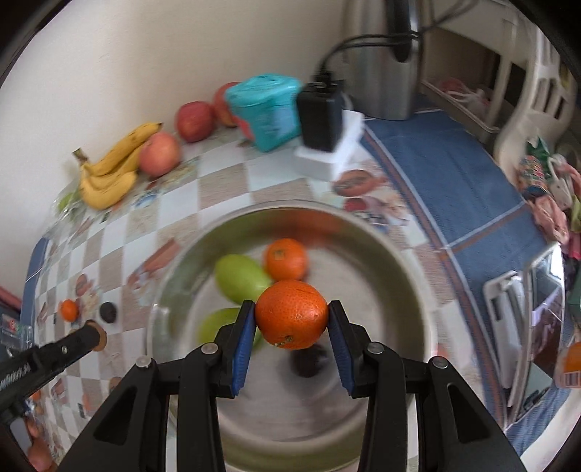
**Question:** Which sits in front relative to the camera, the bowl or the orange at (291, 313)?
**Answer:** orange

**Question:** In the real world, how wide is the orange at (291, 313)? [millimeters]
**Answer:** 37

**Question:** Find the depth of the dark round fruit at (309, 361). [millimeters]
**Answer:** 142

